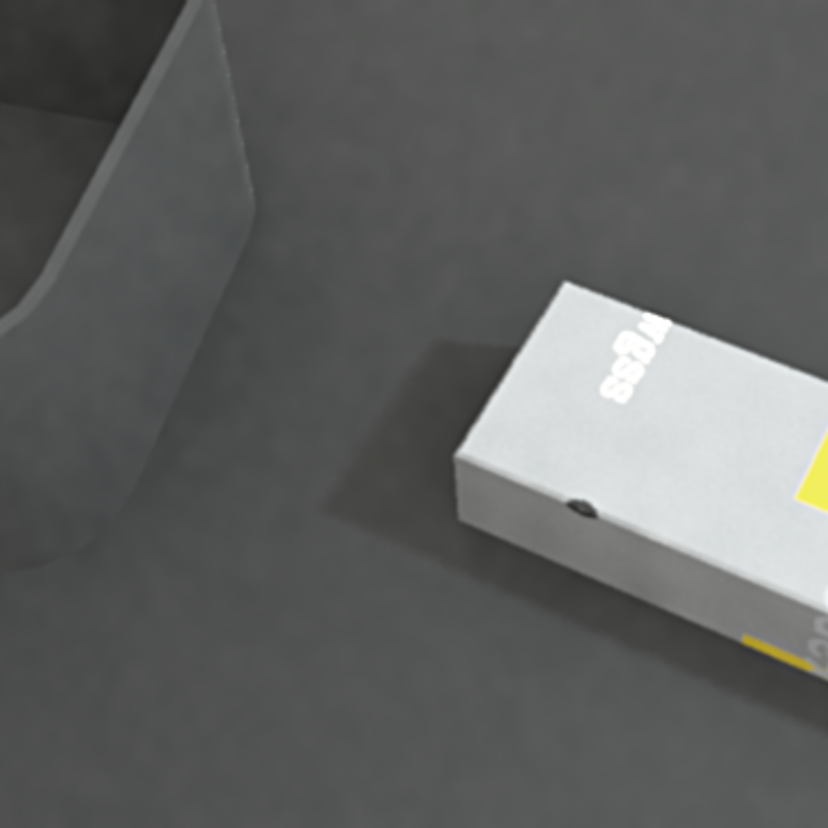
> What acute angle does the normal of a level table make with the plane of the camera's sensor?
approx. 55°
